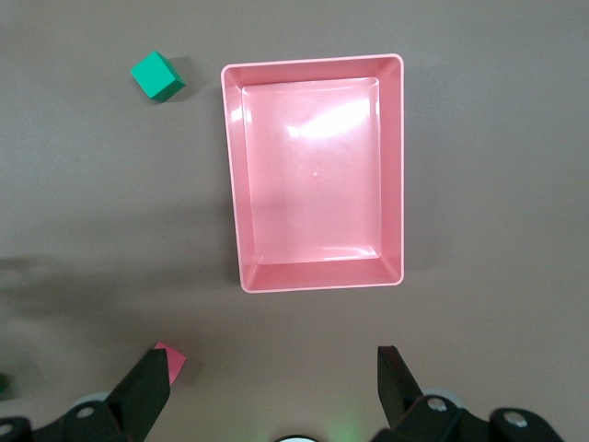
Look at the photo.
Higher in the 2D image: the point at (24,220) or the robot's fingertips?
The point at (24,220).
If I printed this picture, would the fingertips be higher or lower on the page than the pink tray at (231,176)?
Lower.
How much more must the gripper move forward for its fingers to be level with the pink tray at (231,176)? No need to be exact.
36 centimeters.
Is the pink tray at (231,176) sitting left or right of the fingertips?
Left.
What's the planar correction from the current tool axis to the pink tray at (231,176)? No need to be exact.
Left: 8 centimeters; up: 8 centimeters.
